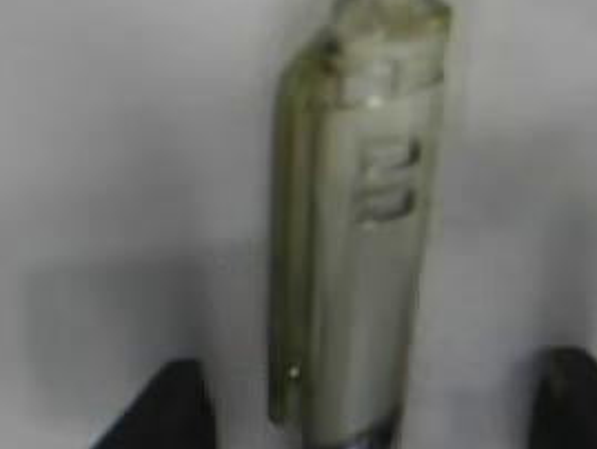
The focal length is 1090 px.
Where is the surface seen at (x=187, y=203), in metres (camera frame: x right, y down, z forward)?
(-0.011, -0.002, 0.111)

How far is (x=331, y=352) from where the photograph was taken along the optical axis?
0.355 ft

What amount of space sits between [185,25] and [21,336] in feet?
0.14

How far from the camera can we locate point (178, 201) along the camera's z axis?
11.1 cm

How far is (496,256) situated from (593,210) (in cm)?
1.1

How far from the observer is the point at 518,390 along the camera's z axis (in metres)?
0.12

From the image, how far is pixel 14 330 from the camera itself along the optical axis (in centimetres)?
12.2

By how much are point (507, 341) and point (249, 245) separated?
0.03m

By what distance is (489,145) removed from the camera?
0.340 ft

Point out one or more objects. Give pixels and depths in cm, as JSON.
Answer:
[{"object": "pen", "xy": [356, 336], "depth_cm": 10.7}]

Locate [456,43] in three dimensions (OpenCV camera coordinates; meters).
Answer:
(0.015, -0.017, 0.099)

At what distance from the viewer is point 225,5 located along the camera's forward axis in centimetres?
10.1

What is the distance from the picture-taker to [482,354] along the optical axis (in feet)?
0.38

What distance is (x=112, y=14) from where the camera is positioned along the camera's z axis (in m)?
0.10

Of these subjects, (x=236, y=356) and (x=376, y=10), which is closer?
(x=376, y=10)

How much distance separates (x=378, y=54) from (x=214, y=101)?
0.063 ft
